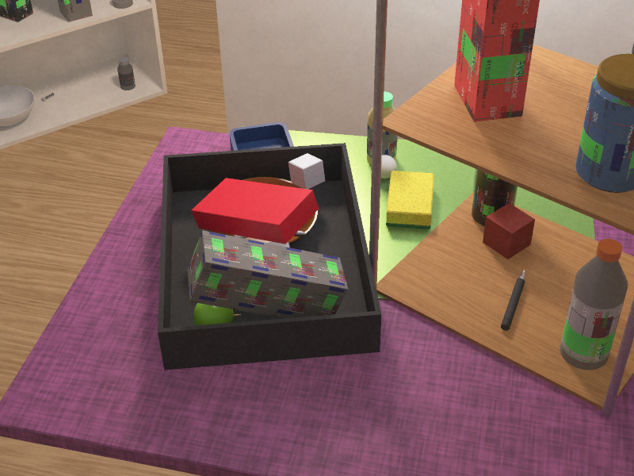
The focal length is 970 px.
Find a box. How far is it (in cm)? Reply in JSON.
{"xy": [256, 210], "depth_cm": 143.0}
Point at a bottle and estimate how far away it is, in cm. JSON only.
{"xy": [594, 309], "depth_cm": 124.4}
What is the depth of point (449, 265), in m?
1.480
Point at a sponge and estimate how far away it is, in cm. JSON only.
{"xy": [410, 200], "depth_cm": 156.1}
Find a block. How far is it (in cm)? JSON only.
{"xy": [307, 171], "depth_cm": 154.4}
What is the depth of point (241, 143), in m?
1.734
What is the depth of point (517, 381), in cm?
131.5
